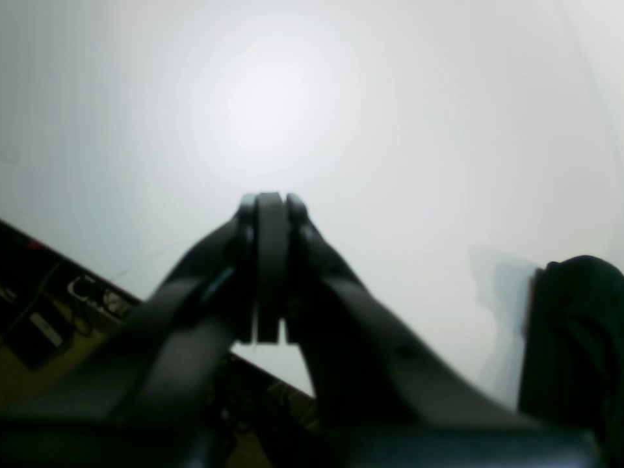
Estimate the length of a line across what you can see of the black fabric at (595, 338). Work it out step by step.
Physical size ~ 13.4 cm
Edges: (595, 258), (595, 433)
Apparent size = 433 - 258 = 175 px
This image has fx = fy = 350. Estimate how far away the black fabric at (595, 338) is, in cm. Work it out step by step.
Distance from the camera = focal length * physical size / apparent size = 350 * 13.4 / 175 = 26.8 cm
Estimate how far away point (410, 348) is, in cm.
6.3
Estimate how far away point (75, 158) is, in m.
0.188
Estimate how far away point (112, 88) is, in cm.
19.6
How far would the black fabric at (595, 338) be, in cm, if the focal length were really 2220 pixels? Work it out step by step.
Distance from the camera = focal length * physical size / apparent size = 2220 * 13.4 / 175 = 170.0 cm
